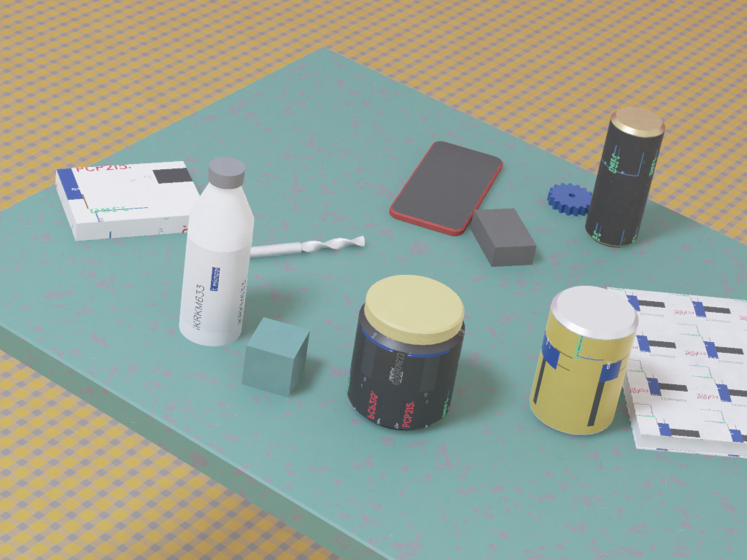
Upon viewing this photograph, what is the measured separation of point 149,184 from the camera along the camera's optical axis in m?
1.794

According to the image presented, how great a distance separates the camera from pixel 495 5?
12.094ft

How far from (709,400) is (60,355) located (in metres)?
0.562

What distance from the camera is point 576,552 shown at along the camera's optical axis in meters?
1.477

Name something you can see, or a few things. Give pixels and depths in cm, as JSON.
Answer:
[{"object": "can", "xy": [583, 360], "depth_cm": 154.9}]

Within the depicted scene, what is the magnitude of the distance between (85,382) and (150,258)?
18.6 cm

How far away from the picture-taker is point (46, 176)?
2.962 m

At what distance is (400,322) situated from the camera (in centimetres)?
151.8

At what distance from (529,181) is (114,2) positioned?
172.3 cm

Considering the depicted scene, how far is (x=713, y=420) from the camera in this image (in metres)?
1.614

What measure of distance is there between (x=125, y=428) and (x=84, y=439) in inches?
2.35

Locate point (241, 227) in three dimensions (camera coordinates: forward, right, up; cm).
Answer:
(157.2, -11.1, 4.4)

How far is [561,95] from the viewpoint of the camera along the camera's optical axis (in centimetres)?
341.7

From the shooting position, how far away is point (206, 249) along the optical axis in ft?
5.172

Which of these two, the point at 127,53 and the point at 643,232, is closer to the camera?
the point at 643,232

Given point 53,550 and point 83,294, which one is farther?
point 53,550

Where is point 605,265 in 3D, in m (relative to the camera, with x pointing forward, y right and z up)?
(1.823, 0.225, 0.015)

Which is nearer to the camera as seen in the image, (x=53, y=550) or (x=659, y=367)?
(x=659, y=367)
